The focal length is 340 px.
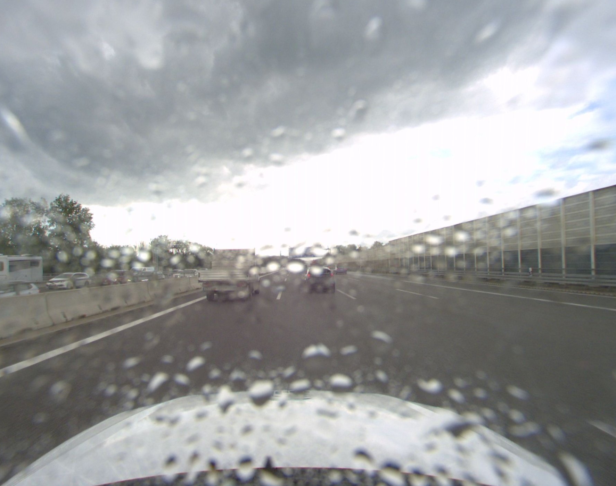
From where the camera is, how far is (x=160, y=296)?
14588 millimetres

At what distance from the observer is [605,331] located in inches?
314

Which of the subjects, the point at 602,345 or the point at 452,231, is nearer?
the point at 602,345

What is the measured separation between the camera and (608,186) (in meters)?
19.8

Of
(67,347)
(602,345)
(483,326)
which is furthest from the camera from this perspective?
(483,326)

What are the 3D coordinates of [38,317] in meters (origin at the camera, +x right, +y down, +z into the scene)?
(-6.44, 1.76, 7.36)

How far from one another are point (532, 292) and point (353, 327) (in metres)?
15.1

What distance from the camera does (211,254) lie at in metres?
14.4

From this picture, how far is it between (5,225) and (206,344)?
84404 millimetres

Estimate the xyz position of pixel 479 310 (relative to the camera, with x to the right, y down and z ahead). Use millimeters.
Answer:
(5589, 2224, 11605)

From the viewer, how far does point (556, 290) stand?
20413 mm

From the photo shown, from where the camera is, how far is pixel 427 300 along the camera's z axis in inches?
574

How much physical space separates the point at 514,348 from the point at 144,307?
438 inches

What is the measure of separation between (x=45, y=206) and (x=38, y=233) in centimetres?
978

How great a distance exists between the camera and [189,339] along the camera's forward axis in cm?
676

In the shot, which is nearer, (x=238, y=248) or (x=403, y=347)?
(x=403, y=347)

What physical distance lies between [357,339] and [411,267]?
45156 millimetres

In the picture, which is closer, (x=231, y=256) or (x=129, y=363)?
(x=129, y=363)

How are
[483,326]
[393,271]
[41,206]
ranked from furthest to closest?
[41,206]
[393,271]
[483,326]

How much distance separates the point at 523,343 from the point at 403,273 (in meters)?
45.0

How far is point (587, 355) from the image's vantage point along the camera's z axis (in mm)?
5914

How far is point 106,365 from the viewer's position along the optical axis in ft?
15.9

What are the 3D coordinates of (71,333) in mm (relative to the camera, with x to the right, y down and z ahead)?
(-5506, 2060, 7218)
